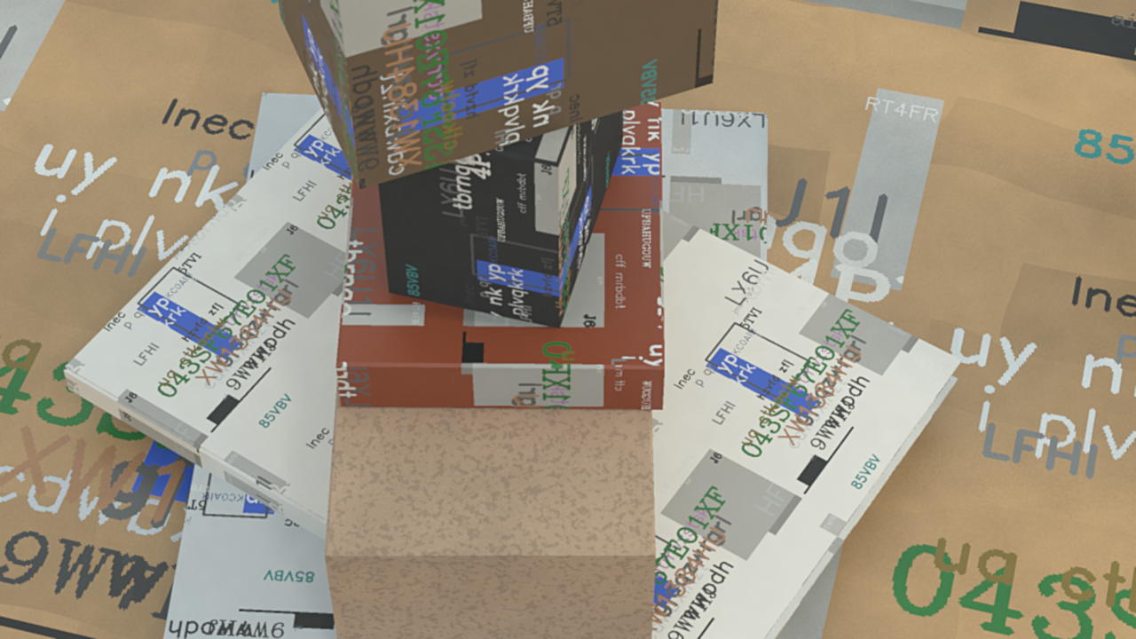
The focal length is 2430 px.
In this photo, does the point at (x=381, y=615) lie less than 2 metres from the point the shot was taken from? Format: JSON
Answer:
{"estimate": true}
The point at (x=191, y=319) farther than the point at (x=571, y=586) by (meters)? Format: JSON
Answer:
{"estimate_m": 0.097}
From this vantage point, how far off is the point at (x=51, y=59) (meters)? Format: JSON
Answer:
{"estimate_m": 0.845}
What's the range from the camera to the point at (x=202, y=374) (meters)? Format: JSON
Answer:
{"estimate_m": 0.730}
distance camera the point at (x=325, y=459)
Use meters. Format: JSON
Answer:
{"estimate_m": 0.711}
